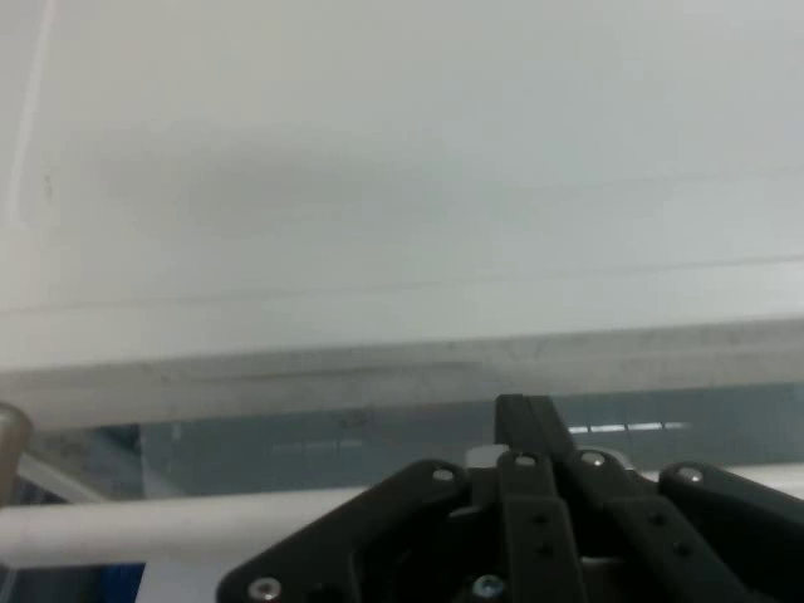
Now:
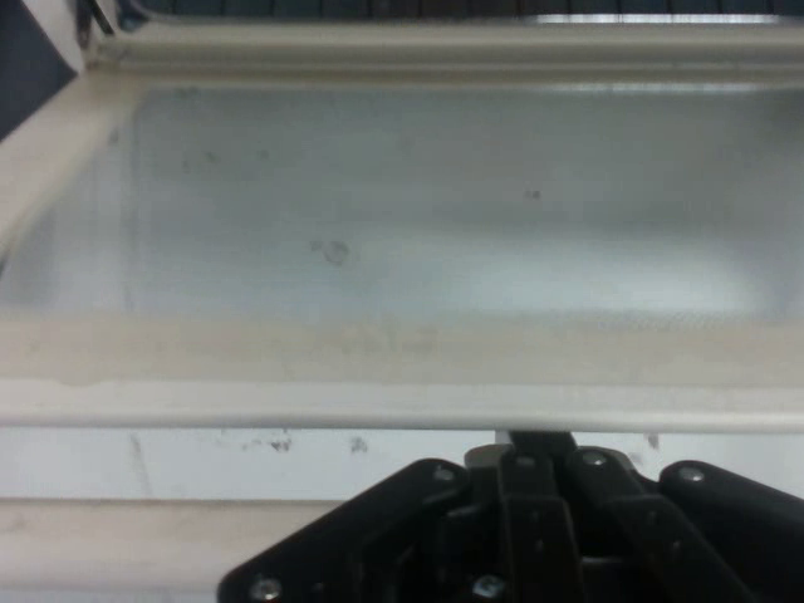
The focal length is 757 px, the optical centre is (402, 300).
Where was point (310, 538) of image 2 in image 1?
on the gripper
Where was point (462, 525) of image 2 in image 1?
moved
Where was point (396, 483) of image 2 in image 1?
on the gripper
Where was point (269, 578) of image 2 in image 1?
on the gripper
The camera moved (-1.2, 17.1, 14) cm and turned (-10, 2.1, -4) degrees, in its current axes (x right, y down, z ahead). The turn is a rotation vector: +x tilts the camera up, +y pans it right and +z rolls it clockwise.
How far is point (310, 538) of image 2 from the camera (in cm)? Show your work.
Match in image 1: it moves with the camera, so can't triangulate
Estimated depth ~ 11.2 cm
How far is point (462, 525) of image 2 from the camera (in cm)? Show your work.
Match in image 1: it moved, so can't triangulate
Estimated depth ~ 12.7 cm
